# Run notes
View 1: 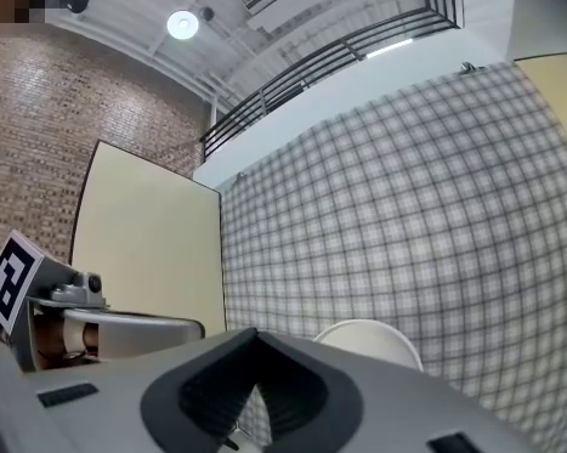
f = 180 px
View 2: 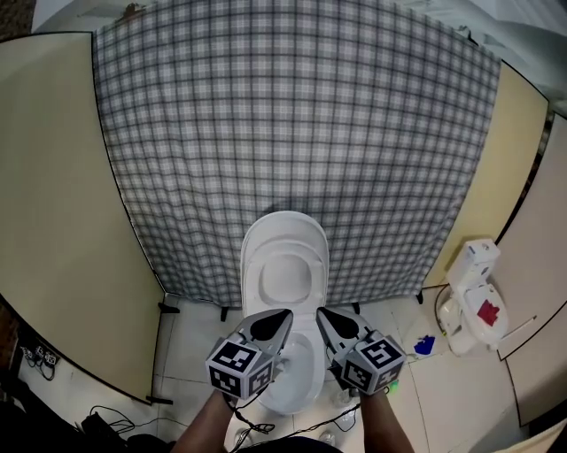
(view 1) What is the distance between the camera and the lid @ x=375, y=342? It's roughly 15.5 in from the lens.
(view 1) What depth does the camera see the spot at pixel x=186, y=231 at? 38.9 in.
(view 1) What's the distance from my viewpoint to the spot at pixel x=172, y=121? Around 110.0 in.
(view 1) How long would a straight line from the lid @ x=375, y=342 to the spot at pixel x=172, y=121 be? Around 157.6 in.
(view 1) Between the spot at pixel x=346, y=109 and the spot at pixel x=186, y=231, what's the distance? My estimate is 41.7 in.
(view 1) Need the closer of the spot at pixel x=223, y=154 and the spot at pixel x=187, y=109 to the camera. The spot at pixel x=223, y=154 sits closer.
